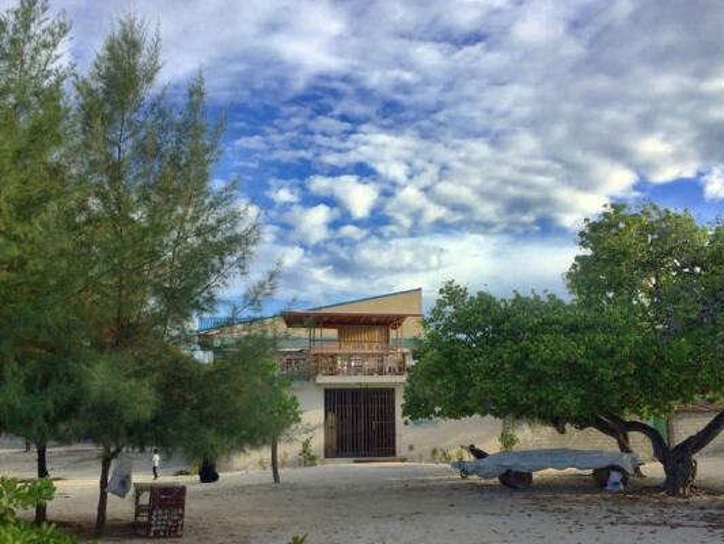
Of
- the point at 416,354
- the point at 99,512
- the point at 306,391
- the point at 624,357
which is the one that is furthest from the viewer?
the point at 306,391

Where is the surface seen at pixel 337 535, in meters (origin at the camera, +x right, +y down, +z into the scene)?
(-0.35, 3.78, 11.44)

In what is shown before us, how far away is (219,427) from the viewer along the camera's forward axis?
434 inches

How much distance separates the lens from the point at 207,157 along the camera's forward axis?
11665 millimetres

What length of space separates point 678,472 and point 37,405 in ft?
41.2

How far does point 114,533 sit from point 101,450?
1413 millimetres

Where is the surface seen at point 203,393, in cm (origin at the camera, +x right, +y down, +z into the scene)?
(-222, 170, 1114)

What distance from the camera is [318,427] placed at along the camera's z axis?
84.4 feet

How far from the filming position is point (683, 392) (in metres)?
15.3

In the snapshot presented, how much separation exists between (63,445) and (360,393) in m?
16.0

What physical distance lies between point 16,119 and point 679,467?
1380cm

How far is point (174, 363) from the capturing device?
11.2 m

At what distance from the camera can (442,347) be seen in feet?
53.0

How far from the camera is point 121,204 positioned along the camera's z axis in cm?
1102

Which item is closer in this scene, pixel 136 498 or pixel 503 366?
pixel 136 498

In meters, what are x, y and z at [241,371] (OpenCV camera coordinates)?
(-1.70, 1.40, 11.21)

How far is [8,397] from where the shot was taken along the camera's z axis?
30.2 feet

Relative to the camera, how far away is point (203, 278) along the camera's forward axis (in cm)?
1121

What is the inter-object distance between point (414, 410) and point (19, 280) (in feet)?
34.5

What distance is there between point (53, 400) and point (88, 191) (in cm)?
279

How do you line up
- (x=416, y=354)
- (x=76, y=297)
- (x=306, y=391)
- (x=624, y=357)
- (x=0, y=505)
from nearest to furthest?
(x=0, y=505), (x=76, y=297), (x=624, y=357), (x=416, y=354), (x=306, y=391)

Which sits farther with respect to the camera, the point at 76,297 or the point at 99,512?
the point at 99,512

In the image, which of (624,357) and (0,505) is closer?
(0,505)
